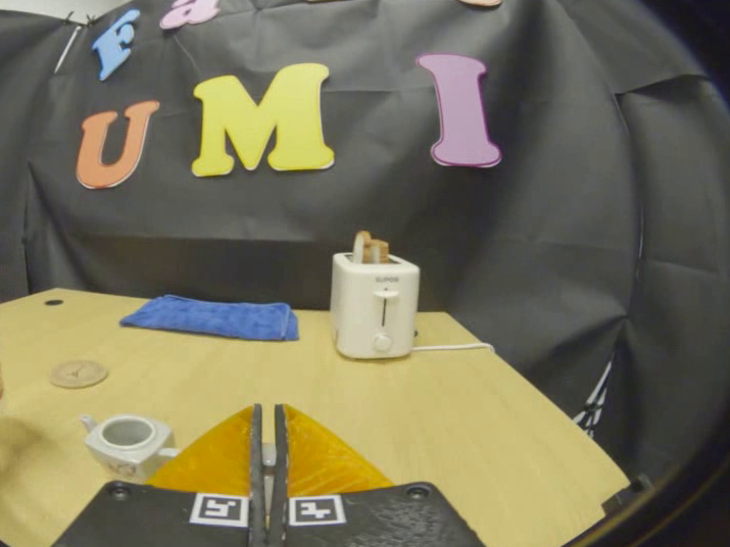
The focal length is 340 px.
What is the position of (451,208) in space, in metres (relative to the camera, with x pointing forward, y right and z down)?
(0.669, 0.192, -0.151)

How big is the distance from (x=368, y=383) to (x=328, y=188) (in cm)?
45.8

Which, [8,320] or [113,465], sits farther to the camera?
[8,320]

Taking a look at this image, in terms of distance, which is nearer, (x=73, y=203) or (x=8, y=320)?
(x=8, y=320)

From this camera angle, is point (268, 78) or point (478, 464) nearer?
point (478, 464)

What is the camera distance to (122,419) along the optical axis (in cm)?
17.9

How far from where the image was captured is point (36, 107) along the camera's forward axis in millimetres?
581

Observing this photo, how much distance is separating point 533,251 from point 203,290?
0.791m

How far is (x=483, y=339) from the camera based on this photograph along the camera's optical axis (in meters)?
0.729

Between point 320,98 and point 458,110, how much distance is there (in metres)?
0.312

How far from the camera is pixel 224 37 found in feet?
2.035

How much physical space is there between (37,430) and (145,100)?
3.208 feet

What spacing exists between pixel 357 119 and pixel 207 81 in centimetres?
43.3

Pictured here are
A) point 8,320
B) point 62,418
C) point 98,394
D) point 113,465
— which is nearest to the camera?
point 113,465

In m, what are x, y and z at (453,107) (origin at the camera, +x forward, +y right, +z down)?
(0.588, 0.213, -0.382)

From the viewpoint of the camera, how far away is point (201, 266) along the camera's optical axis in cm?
70.9

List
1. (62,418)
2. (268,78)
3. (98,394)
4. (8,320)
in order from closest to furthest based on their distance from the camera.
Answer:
(62,418)
(98,394)
(8,320)
(268,78)

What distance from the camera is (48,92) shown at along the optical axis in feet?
1.994

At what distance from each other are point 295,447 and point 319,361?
15.74 inches

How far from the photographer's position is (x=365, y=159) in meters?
0.654

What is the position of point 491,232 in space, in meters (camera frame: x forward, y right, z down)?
(0.679, 0.286, -0.098)

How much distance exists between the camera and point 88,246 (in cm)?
70.2

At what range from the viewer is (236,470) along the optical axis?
0.081 metres
